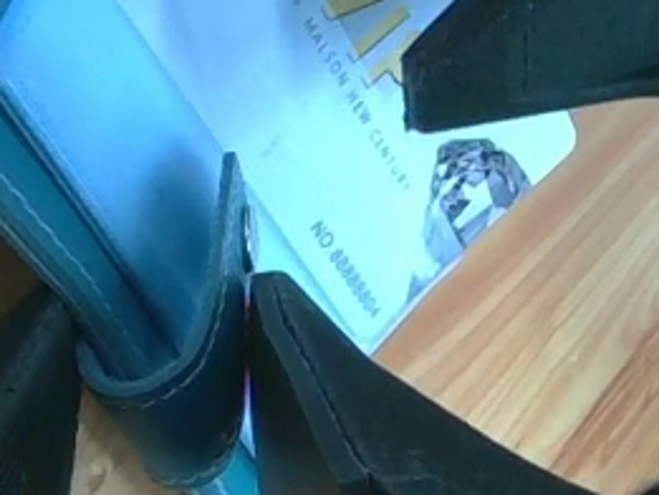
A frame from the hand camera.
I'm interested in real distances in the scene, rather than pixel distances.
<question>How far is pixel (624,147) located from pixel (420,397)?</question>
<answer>~20.6 cm</answer>
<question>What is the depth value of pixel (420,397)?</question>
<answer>~10.3 cm</answer>
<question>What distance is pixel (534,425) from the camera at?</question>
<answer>~26.5 cm</answer>
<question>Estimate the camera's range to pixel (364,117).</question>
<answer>~17.3 cm</answer>
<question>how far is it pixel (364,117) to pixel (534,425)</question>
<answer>~11.7 cm</answer>
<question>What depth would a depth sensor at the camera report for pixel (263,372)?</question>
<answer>~12.4 cm</answer>
